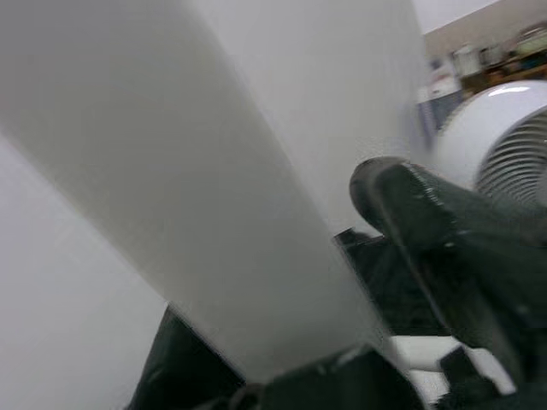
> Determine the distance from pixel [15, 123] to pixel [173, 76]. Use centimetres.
About 3.1 cm.
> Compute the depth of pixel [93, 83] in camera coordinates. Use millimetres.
65 mm.
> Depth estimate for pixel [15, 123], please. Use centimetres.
6.6 cm.
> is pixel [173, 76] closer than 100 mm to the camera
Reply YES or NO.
YES
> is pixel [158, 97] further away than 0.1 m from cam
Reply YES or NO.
NO
